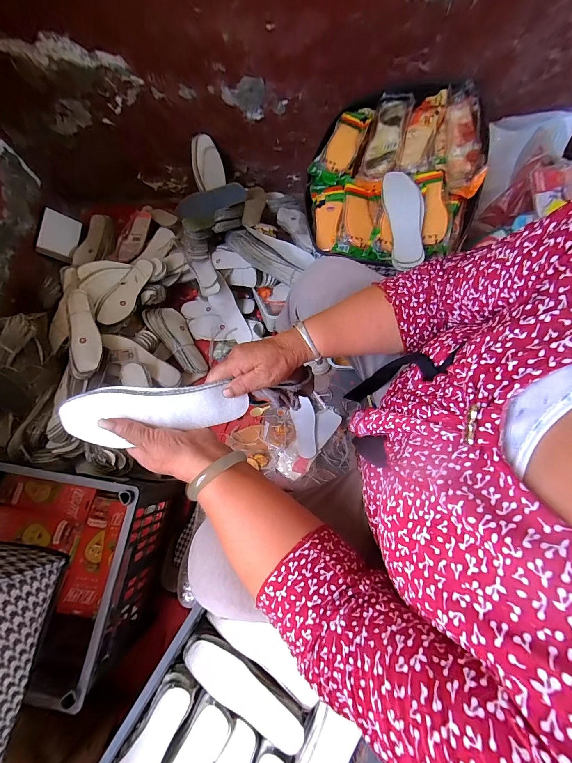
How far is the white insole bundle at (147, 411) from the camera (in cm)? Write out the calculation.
Edges: (58, 416), (248, 410)
Real size ≈ 22.4 cm
Size in pixels = √((248 − 58)² + (416 − 410)²) = 190 px
Focal length ≈ 300 px
Depth = focal length × real size ÷ size in pixels = 300 × 22.4 ÷ 190 = 35.4 cm
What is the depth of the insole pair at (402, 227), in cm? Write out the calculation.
Edges: (394, 171), (409, 269)
Real size ≈ 19.9 cm
Size in pixels = √((409 − 394)² + (269 − 171)²) = 99 px
Depth = focal length × real size ÷ size in pixels = 300 × 19.9 ÷ 99 = 60.3 cm
